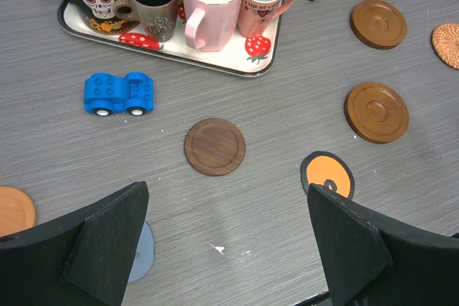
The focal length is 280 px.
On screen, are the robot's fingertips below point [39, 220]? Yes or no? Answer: No.
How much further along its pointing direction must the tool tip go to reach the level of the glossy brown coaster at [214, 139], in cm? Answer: Measured along the approach axis, the fingertips are short of the glossy brown coaster at [214, 139] by 19.7cm.
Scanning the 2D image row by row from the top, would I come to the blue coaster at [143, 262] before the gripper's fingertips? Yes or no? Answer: No.
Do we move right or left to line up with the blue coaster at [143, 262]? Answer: Relative to my fingers, the blue coaster at [143, 262] is on my left.
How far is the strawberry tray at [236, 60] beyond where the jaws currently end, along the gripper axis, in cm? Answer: Depth-wise, along the approach, the strawberry tray at [236, 60] lies in front of the fingers by 33.1cm.
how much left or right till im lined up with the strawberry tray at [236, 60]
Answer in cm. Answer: The left/right displacement of the strawberry tray at [236, 60] relative to the tool tip is 1.2cm right.
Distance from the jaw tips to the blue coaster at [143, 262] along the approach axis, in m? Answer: Along where the gripper points, the separation between its tips and the blue coaster at [143, 262] is 0.037m.
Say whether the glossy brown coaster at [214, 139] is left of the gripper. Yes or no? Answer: yes
